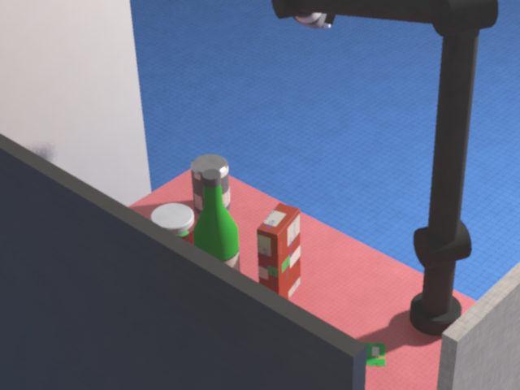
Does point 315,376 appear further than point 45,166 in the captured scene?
No

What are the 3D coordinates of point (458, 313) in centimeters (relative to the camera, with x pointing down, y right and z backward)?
(20.3, 34.1, -172.6)

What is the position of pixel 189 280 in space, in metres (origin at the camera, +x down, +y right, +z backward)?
(0.089, -0.073, -1.047)

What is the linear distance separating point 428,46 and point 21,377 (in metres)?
3.03

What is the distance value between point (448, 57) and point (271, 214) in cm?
45.1

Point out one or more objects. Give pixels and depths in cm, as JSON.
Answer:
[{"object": "box", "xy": [279, 250], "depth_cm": 172.1}]

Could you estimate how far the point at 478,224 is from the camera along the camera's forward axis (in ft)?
10.54

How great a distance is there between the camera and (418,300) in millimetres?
1755

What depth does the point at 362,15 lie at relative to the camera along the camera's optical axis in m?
1.57

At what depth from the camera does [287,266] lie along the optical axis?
5.809 feet

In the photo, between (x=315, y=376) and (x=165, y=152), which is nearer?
(x=315, y=376)

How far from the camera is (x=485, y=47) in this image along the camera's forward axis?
4186mm

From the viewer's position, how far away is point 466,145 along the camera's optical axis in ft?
5.04

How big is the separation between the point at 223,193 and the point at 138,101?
1.287 ft

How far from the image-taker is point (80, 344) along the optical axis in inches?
51.63

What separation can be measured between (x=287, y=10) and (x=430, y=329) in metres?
0.59

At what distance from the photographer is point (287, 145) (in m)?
3.63

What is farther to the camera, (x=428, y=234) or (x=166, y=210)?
(x=166, y=210)
